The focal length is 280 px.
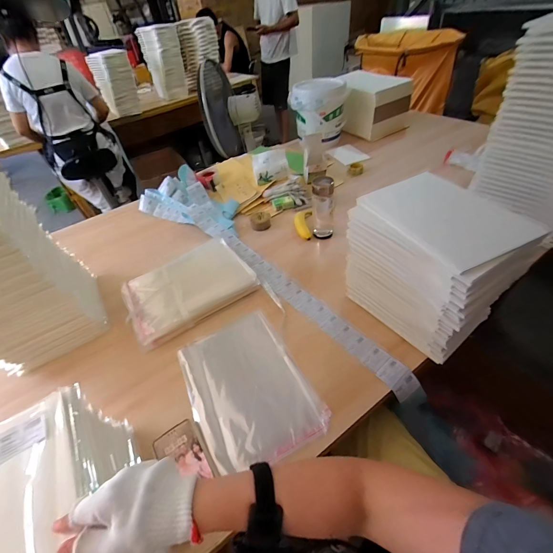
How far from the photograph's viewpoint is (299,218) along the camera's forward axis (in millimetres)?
973

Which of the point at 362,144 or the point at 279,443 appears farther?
the point at 362,144

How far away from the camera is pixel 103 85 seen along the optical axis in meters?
2.126

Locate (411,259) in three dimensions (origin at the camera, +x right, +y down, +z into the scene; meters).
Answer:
(0.235, -0.030, 0.490)

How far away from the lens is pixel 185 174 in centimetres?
124.8

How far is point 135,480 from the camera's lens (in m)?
0.290

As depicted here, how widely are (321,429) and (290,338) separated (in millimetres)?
234

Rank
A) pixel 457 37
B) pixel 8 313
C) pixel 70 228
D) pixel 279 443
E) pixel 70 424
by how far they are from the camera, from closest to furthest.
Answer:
1. pixel 70 424
2. pixel 279 443
3. pixel 8 313
4. pixel 70 228
5. pixel 457 37

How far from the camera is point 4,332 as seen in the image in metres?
0.609

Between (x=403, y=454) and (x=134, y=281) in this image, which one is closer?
(x=403, y=454)

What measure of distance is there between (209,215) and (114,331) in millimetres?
504

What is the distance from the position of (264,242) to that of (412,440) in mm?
673

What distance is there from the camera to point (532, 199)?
73.5 cm

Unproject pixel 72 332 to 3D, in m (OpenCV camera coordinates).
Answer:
(-0.503, 0.139, 0.695)

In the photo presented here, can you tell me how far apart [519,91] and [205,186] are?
3.351 ft

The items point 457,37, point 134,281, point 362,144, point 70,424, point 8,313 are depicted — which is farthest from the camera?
point 457,37

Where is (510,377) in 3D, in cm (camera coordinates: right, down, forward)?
(90.1, 38.9, 108.2)

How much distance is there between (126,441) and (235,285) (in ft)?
1.339

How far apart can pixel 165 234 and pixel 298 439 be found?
2.825 feet

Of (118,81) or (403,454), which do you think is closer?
(403,454)

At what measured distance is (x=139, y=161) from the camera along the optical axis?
240.2 centimetres

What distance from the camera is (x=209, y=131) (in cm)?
131.5

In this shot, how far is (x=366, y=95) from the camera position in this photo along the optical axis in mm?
1315
